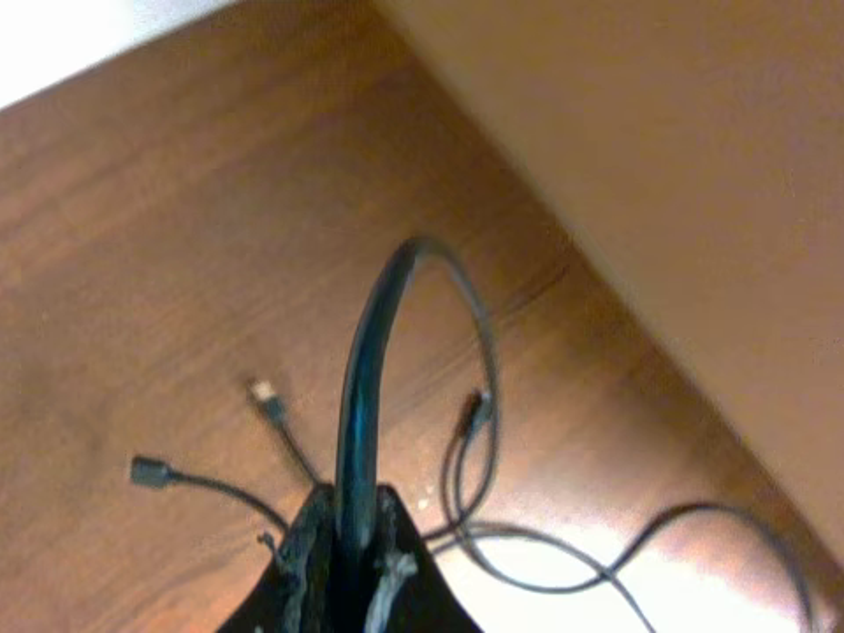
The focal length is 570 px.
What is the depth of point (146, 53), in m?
0.531
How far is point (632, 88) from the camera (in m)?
0.431
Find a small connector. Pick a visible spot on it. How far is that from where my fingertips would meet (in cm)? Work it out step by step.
Where the fingertips would meet: at (353, 523), depth ~ 9.5 cm
Small connector: at (150, 473), depth ~ 43.4 cm
Ahead = object depth - fingertip depth = 43.4 - 9.5 = 33.9 cm
Right of the fingertips ~ -15.5 cm
Down from the fingertips ~ 8.7 cm
Straight-line distance = sqrt(ahead**2 + right**2 + down**2) = sqrt(33.9**2 + (-15.5)**2 + 8.7**2) = 38.3 cm
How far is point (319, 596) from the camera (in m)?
0.060
